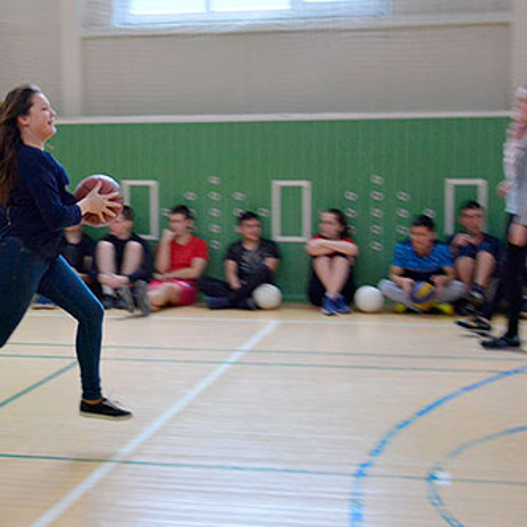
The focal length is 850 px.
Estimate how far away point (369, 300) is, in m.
7.906
